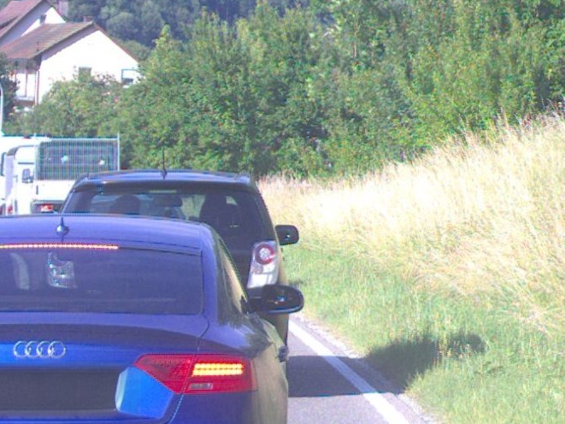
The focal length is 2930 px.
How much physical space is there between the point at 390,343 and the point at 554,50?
31.7 meters

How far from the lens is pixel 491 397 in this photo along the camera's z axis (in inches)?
737

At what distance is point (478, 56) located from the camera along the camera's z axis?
192 ft

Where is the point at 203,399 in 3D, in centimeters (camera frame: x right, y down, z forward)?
(-29, 67, 1058)

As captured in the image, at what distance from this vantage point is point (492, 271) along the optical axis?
31.4 metres

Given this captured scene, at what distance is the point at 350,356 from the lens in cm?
2542

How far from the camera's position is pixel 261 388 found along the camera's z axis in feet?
35.1

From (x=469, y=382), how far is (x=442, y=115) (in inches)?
1698

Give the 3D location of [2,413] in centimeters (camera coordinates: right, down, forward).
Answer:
(-101, 72, 1061)

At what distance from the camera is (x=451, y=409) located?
1974 centimetres

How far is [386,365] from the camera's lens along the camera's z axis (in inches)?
965

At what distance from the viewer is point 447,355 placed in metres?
23.0

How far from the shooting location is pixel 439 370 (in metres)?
22.5

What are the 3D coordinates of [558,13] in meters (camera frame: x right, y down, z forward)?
(6.17, -4.41, 65.32)

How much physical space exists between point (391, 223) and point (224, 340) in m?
38.1
